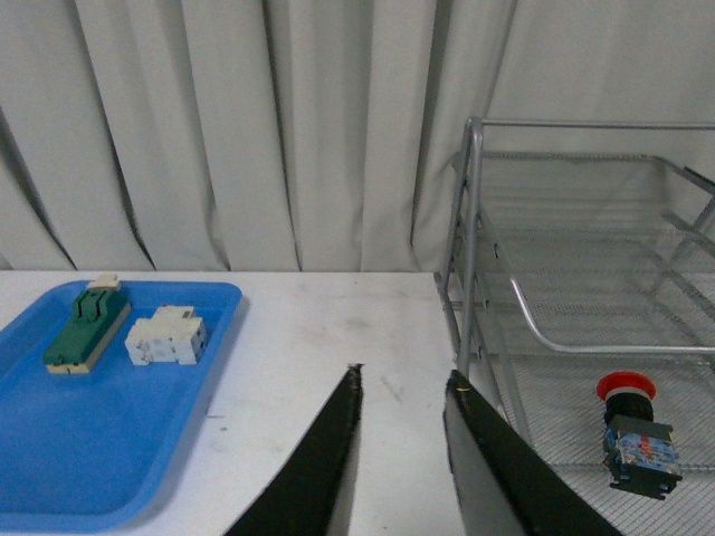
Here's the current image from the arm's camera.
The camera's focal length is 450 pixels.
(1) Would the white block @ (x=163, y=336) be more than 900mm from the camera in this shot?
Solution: nope
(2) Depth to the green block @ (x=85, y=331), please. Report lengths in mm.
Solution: 513
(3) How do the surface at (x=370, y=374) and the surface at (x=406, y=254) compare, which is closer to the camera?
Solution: surface at (x=370, y=374)
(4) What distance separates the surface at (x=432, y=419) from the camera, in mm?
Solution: 447
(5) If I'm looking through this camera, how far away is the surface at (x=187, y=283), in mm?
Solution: 603
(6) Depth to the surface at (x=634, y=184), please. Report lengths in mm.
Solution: 565
